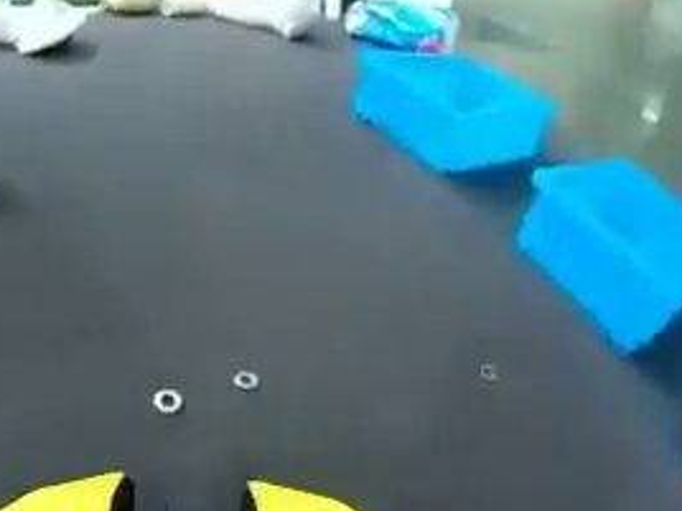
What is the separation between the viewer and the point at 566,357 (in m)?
0.272

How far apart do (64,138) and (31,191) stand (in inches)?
2.56

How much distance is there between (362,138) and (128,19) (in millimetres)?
327

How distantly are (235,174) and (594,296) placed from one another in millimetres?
232

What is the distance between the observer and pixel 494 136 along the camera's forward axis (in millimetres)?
412

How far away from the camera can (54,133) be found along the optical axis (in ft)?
0.994

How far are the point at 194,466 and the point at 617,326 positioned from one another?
9.84 inches

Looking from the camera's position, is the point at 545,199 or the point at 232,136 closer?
the point at 545,199

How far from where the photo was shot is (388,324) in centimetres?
25.3

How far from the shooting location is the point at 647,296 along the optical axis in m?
0.269

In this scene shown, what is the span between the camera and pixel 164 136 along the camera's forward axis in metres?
0.336

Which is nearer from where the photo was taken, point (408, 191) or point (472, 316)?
point (472, 316)

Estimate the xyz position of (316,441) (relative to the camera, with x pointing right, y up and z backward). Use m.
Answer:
(-0.006, -0.068, -0.191)

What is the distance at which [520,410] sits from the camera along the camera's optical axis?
233mm

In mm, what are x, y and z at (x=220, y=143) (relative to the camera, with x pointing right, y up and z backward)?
(-78, 74, -345)

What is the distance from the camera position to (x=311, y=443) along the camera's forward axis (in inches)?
7.46

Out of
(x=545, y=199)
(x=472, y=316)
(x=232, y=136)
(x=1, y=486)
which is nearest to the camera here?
(x=1, y=486)

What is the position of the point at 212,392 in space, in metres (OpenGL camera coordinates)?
(-0.046, -0.052, -0.193)

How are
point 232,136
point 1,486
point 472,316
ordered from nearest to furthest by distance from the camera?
1. point 1,486
2. point 472,316
3. point 232,136

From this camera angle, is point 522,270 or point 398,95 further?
point 398,95

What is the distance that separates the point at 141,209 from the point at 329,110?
220 millimetres

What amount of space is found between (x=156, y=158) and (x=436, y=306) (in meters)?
0.184

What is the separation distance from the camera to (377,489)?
0.182 meters
